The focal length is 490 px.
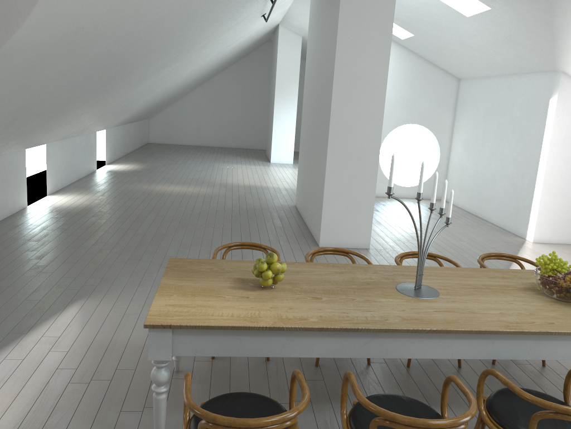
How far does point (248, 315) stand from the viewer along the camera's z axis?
2555 millimetres

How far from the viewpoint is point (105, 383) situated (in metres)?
3.25

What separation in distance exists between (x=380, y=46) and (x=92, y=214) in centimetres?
487

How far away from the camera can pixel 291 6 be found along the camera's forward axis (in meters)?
11.9

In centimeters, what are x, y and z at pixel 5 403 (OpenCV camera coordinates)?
(-169, 122, 298)

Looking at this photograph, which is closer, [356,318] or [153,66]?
[356,318]

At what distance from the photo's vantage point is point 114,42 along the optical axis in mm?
4891

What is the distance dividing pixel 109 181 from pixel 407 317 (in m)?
8.89

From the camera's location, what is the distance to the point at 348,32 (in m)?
6.18

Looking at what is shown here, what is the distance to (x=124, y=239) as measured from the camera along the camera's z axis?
253 inches

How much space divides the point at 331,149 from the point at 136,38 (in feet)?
8.89

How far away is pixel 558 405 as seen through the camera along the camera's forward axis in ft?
6.80

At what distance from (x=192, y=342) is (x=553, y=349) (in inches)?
76.3

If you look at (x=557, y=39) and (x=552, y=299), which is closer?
(x=552, y=299)

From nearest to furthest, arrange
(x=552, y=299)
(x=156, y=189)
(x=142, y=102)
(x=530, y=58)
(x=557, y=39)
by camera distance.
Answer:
(x=552, y=299), (x=557, y=39), (x=530, y=58), (x=156, y=189), (x=142, y=102)

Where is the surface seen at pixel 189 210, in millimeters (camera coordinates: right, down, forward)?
(-1607, 179, 8305)

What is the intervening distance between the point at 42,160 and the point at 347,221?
1850 cm

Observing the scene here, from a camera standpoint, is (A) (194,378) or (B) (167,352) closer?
(B) (167,352)

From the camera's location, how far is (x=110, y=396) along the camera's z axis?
3116 millimetres

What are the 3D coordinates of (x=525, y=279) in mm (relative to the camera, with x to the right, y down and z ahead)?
(1673, 552, 3445)

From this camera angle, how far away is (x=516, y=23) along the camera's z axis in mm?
6493

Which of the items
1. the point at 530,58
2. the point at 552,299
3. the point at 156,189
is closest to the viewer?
the point at 552,299

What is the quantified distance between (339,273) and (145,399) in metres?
1.47
